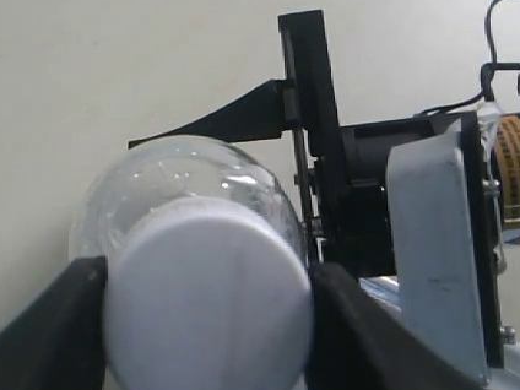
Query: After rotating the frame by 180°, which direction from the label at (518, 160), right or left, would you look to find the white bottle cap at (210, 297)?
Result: right
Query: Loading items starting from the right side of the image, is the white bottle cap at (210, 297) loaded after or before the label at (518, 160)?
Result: after
